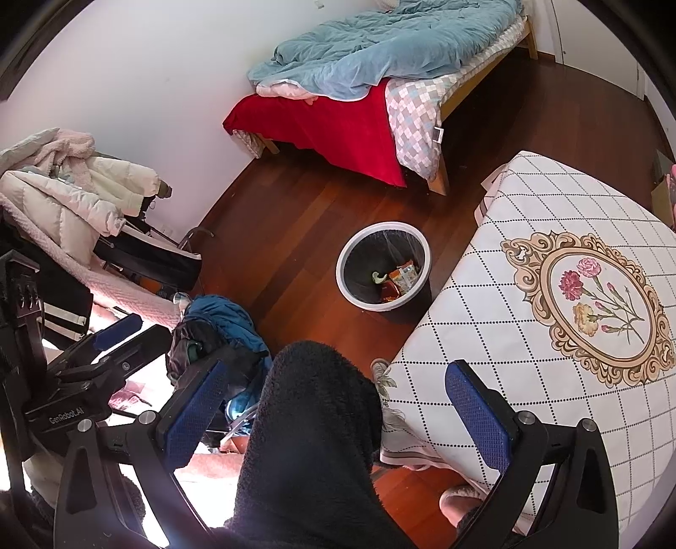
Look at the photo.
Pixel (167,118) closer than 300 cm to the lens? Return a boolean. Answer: True
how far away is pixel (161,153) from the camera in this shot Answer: 125.8 cm from the camera.
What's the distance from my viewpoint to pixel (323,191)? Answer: 125.5 cm or so.
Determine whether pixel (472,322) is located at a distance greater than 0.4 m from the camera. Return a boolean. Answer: False
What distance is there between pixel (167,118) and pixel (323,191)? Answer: approx 118.4 cm
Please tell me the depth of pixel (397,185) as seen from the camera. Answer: I'd estimate 93.6 cm.
